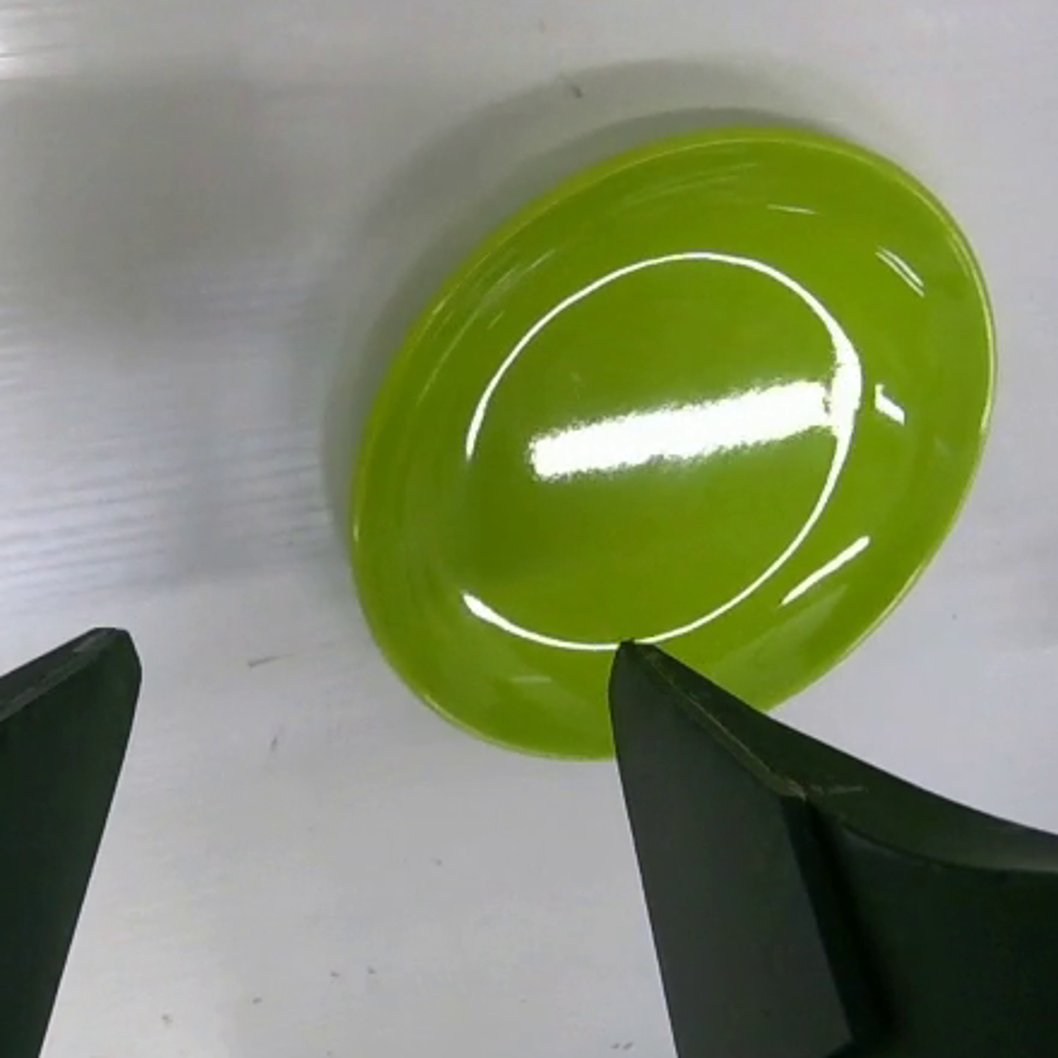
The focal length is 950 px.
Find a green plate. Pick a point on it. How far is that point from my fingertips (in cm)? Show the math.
Where the fingertips would meet: pixel (365, 656), depth ≈ 14.9 cm
Green plate: pixel (684, 414), depth ≈ 21.2 cm
Forward = object depth - fingertip depth = 21.2 - 14.9 = 6.3 cm
Right of the fingertips ≈ 6.9 cm
Down from the fingertips ≈ -4.7 cm
Total distance = √(forward² + right² + down²) = √(6.3² + 6.9² + (-4.7)²) = 10.5 cm
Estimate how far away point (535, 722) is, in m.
0.238
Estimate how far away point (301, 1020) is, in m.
0.299
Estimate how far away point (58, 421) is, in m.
0.185
